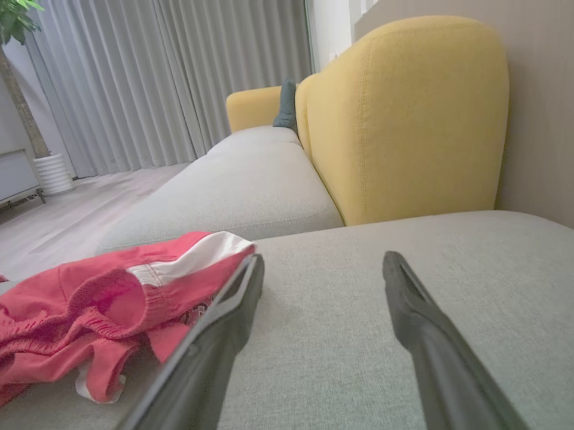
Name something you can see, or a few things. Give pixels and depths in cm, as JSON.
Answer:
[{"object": "yellow backrest", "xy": [408, 119], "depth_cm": 51.6}]

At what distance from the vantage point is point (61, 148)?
3750 millimetres

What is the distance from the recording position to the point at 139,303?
24.4cm

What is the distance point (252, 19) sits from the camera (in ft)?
11.373

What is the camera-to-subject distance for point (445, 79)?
1.615 ft

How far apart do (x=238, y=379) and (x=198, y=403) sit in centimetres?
18.0

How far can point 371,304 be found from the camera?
268mm

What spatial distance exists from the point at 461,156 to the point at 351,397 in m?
0.507

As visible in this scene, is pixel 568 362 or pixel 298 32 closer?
pixel 568 362

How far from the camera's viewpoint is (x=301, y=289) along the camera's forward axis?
30.7cm

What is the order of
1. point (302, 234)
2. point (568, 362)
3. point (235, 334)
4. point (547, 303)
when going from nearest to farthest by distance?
point (235, 334) → point (568, 362) → point (547, 303) → point (302, 234)

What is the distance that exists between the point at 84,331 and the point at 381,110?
509 millimetres

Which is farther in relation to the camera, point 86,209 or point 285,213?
point 86,209

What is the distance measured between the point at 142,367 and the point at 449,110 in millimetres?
576

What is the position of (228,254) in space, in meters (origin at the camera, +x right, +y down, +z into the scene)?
(-0.052, 0.036, 0.271)

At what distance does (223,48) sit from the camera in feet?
11.665

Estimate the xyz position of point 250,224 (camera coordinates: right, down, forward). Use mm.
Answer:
(-79, 22, 652)

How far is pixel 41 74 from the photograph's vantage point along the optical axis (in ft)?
11.723
